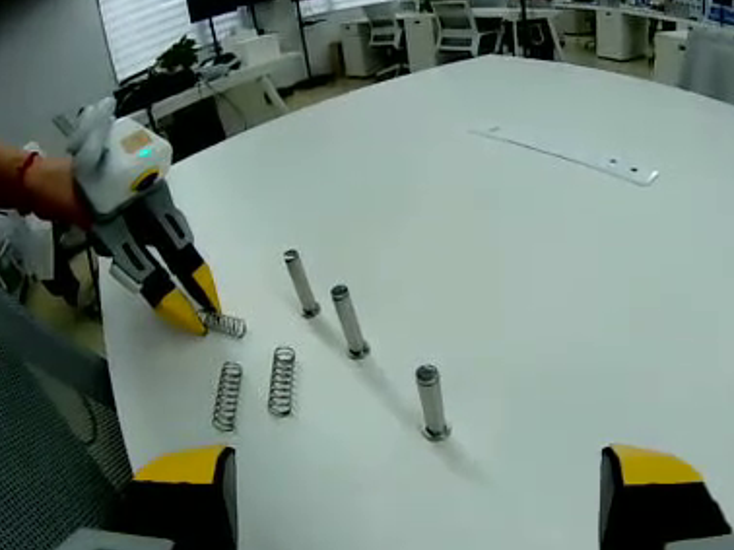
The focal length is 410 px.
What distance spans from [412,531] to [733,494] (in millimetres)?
188

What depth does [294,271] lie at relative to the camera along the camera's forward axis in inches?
12.12

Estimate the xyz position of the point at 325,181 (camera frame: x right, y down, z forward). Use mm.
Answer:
(-58, -125, 542)

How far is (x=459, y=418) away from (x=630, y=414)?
0.11 m

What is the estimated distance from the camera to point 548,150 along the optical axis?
19.79 inches

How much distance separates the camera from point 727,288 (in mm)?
250

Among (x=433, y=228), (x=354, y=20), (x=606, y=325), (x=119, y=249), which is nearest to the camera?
(x=606, y=325)

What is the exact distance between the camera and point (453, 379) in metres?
0.26

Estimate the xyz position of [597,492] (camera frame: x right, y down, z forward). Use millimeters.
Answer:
(121, 121, 174)

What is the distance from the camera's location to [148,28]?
337.7 cm

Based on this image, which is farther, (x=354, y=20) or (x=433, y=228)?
(x=354, y=20)

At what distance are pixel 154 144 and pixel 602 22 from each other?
577.3 cm

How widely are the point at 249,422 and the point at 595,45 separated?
262.07 inches

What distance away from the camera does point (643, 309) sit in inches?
10.32

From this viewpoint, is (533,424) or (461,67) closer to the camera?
(533,424)

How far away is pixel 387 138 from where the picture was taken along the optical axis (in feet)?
2.07

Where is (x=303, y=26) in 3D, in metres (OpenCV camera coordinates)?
(-0.860, -3.003, 4.298)

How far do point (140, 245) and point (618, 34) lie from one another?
571.1 centimetres

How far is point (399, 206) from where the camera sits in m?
0.45

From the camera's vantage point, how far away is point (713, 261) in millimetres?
277

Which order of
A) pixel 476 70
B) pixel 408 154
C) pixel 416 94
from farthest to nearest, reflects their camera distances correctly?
pixel 476 70, pixel 416 94, pixel 408 154

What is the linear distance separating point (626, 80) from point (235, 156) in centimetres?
92.3

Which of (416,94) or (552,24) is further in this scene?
(552,24)
